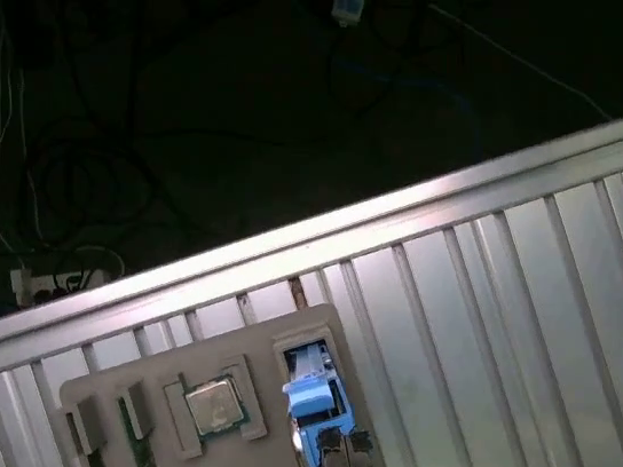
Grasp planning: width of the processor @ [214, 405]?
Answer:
about 3.4 centimetres
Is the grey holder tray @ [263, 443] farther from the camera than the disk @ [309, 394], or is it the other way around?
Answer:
the grey holder tray
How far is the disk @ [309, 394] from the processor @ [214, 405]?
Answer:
about 15.8 centimetres
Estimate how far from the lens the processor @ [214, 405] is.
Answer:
about 31.0 centimetres
